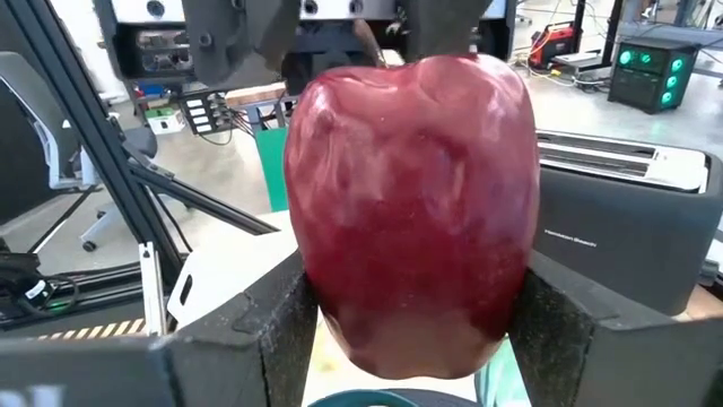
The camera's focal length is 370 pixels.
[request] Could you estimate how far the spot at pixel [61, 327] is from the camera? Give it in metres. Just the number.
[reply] 0.58
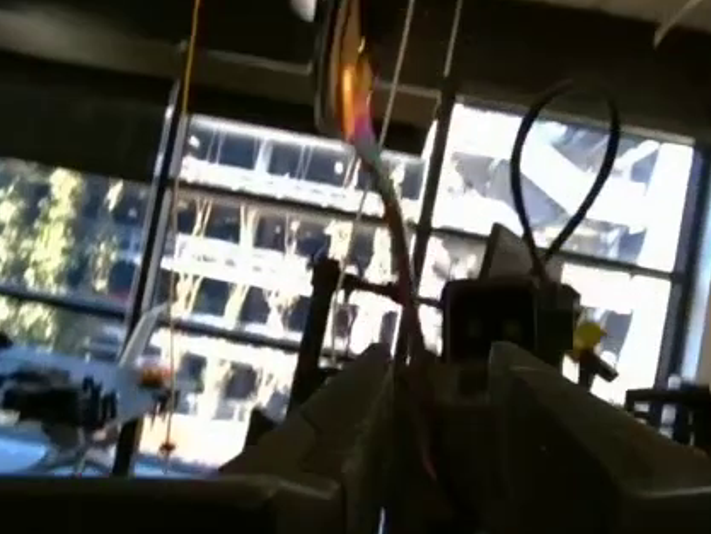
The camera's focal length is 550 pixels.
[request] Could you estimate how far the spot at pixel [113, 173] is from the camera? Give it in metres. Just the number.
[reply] 3.48
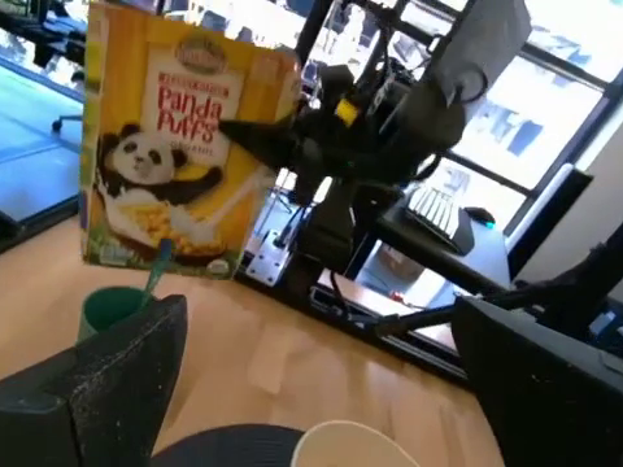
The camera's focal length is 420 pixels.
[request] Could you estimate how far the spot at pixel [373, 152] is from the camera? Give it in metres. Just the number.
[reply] 0.44
